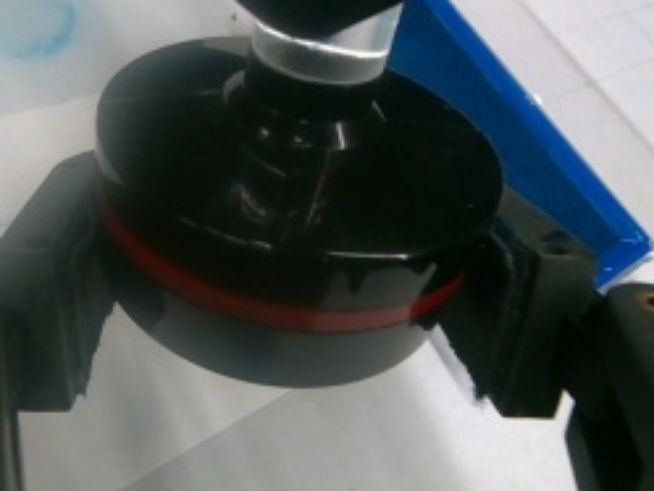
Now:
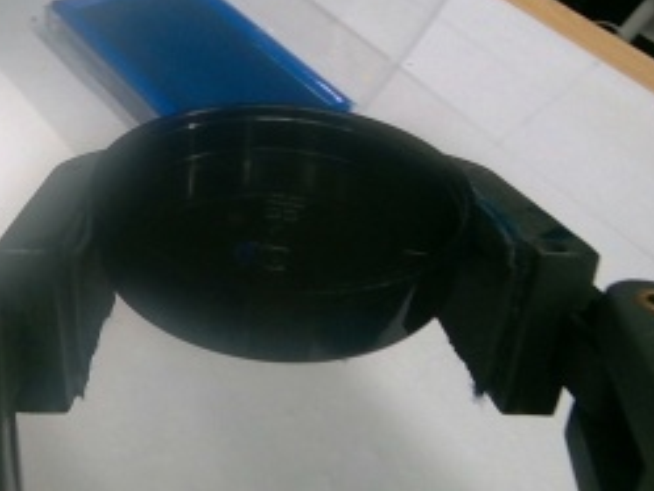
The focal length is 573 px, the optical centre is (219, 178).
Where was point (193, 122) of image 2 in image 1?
moved
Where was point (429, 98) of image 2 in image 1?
out of view
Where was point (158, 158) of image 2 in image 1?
on the gripper
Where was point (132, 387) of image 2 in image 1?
out of view
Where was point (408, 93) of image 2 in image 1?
out of view
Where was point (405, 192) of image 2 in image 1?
on the gripper
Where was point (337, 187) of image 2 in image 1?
moved
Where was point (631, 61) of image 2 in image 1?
out of view
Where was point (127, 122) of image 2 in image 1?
hidden
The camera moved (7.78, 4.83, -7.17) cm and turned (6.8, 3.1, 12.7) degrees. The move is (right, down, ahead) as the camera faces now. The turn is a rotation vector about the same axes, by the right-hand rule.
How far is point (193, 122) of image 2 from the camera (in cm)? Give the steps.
In image 1: it moved, so can't triangulate
Depth by eye ≈ 9.3 cm
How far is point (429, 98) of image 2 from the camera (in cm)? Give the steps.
In image 1: out of view, so can't triangulate
Depth by eye ≈ 31.5 cm
